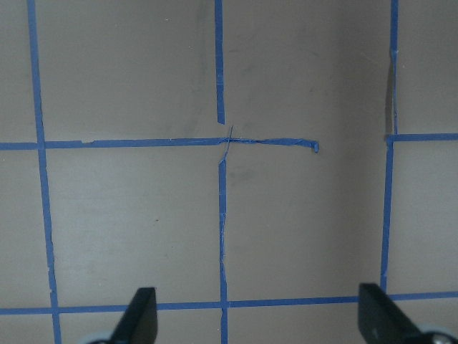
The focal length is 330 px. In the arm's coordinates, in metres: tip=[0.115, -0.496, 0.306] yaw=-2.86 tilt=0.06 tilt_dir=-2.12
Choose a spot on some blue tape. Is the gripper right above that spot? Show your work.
Blue tape: pixel (220, 12)
Going straight down, the gripper lands at: (230, 201)
Error right in the picture ~ -0.009 m
Error up in the picture ~ 0.252 m
Picture right, in the arm's axes = (cos(yaw), sin(yaw)) = (cos(-2.86), sin(-2.86)) = (-0.961, -0.278)
Picture up, in the arm's axes = (-sin(yaw), cos(yaw)) = (0.278, -0.961)
Move = error right * picture right + error up * picture up = -0.009 * (-0.961, -0.278) + 0.252 * (0.278, -0.961) = (0.079, -0.240) m
Target = tip + move = (0.115, -0.496) + (0.079, -0.240) = (0.194, -0.736) m
Distance to move = sqrt(0.079**2 + (-0.240)**2) = 0.253 m
Lined up (within 0.02 m)? 0.253 >= 0.02, so no
